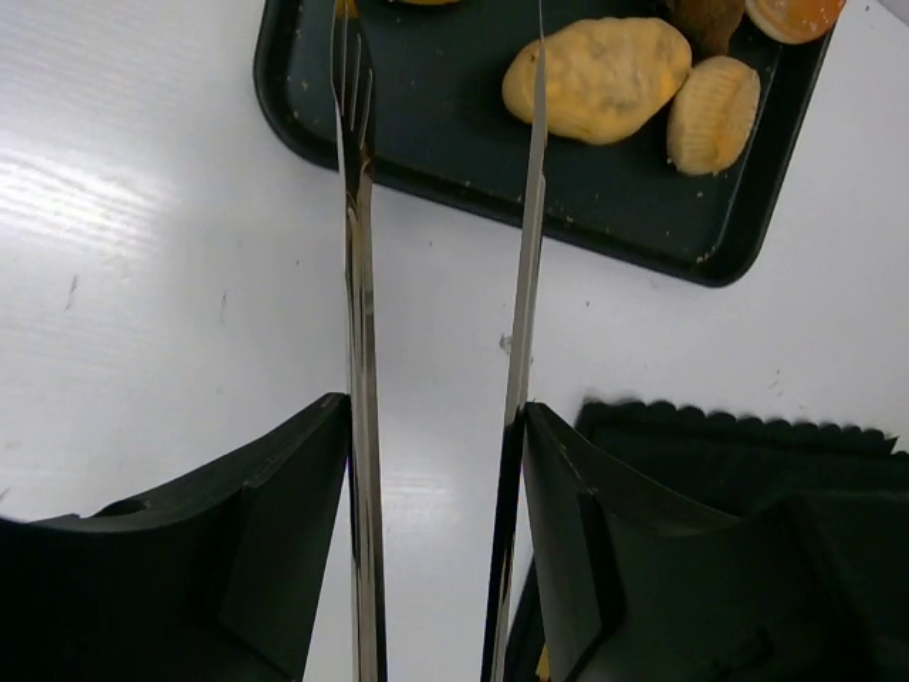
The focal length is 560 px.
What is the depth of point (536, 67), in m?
0.267
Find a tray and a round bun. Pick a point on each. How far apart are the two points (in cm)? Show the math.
Tray: pixel (449, 142), depth ≈ 30.3 cm
Round bun: pixel (793, 22), depth ≈ 34.0 cm
Gap across the image ≈ 22.9 cm
Depth gap = 34.0 − 30.3 = 3.7 cm
Total distance = √(gap across the image² + depth gap²) = √(22.9² + 3.7²) = 23.2 cm
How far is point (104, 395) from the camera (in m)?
0.266
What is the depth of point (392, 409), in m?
0.329
